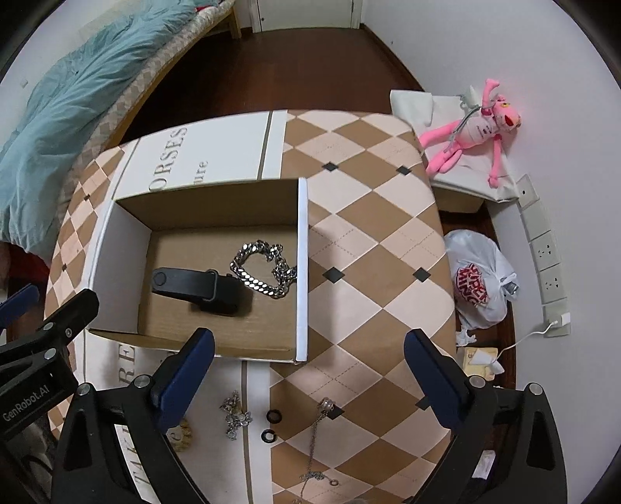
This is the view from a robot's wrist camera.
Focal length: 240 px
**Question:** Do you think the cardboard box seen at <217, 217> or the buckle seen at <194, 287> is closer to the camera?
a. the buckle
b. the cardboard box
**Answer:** a

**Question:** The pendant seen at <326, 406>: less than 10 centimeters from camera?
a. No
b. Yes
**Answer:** a

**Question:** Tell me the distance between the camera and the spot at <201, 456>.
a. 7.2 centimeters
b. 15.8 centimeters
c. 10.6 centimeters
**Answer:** b

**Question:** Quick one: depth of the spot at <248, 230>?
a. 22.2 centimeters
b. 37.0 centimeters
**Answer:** a

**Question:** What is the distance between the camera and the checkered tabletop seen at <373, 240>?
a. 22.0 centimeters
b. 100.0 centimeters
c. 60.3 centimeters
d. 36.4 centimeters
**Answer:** a

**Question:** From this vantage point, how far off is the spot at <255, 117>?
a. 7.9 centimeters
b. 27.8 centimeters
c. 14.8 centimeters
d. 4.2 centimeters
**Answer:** b

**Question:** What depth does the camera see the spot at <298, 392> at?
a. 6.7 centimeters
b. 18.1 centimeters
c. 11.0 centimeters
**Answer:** b

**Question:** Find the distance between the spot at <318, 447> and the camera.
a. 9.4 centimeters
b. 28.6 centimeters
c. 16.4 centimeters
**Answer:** c

